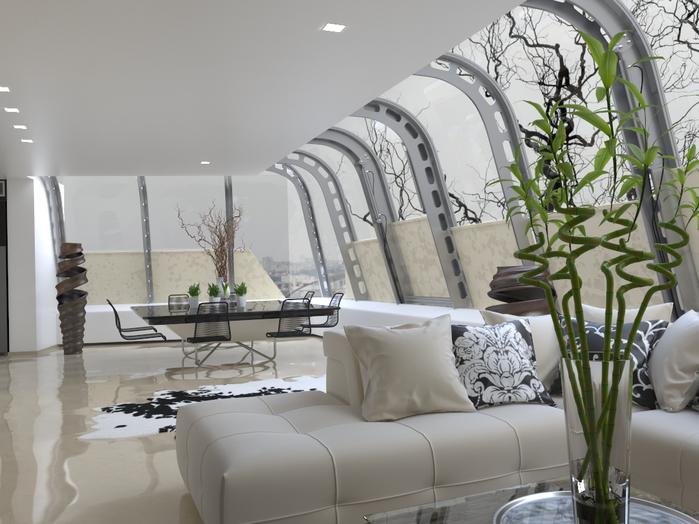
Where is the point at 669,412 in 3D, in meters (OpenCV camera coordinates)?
(1.54, 0.73, 2.92)

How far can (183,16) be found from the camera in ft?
12.9

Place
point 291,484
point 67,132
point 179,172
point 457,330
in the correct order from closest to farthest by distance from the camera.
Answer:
point 291,484
point 457,330
point 67,132
point 179,172

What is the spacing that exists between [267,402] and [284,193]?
846 cm

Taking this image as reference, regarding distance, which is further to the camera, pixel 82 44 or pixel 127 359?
pixel 127 359

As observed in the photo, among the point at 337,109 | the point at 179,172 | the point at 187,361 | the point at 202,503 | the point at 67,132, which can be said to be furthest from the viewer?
the point at 179,172

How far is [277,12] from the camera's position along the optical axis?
3.91m

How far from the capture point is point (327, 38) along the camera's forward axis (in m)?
4.37

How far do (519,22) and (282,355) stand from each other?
585 centimetres

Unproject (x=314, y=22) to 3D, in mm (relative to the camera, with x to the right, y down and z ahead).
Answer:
(-237, -1616, 4088)

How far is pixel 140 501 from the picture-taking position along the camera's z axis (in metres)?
3.28

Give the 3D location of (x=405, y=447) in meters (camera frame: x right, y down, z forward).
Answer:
(0.24, 0.80, 2.61)

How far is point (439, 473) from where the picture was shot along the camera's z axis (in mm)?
2632

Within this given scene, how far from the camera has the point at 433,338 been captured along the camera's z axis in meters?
3.18

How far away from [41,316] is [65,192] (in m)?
2.31

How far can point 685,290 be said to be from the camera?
461cm

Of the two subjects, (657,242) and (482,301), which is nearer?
(657,242)

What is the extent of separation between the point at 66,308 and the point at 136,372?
9.06ft

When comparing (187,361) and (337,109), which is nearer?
(337,109)

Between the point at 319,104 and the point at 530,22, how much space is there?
214 centimetres

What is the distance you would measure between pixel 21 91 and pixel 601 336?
514 cm

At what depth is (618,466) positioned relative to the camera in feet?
5.57

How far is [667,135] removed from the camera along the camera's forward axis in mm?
4524
